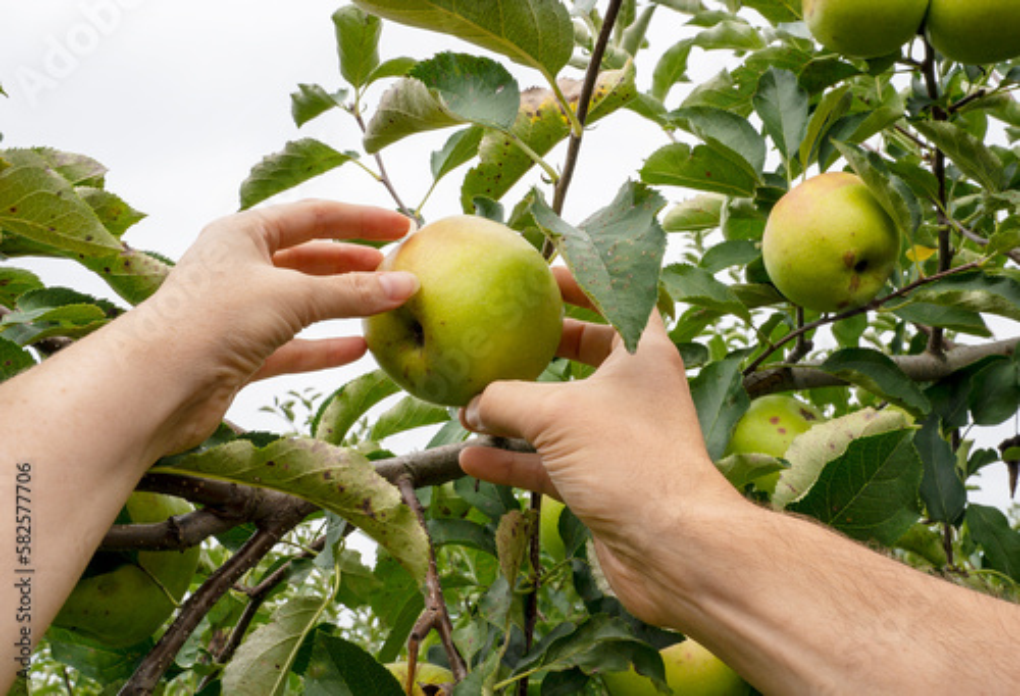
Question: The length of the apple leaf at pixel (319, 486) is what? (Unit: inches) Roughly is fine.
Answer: about 4 in

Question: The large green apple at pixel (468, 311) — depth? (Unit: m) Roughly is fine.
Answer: about 0.55 m

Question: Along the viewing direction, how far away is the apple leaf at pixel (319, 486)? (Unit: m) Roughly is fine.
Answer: about 0.56 m

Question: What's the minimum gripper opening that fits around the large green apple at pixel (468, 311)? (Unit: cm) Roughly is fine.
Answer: about 8 cm

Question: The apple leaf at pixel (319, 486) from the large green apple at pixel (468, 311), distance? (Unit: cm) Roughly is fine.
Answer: about 9 cm

